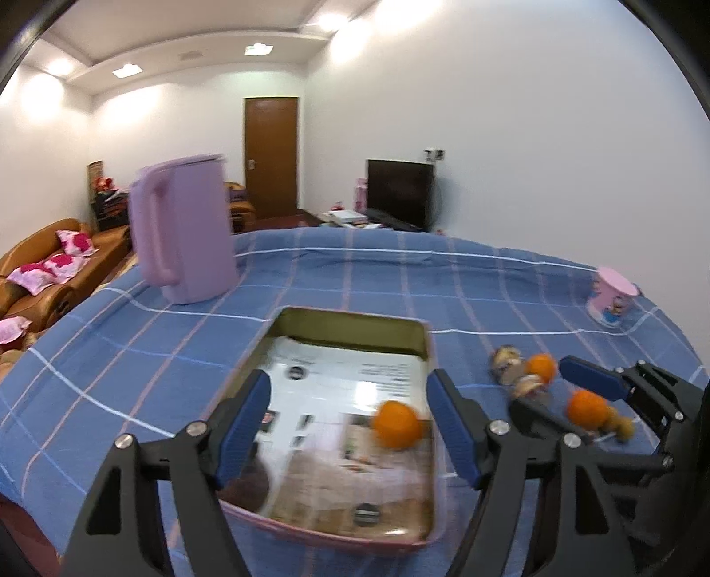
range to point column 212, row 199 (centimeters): 33.4
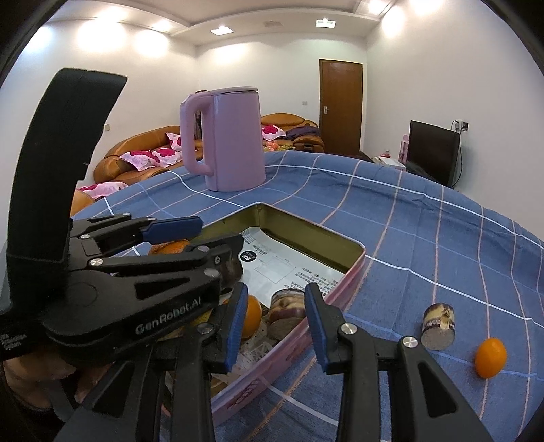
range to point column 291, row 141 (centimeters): 309.4
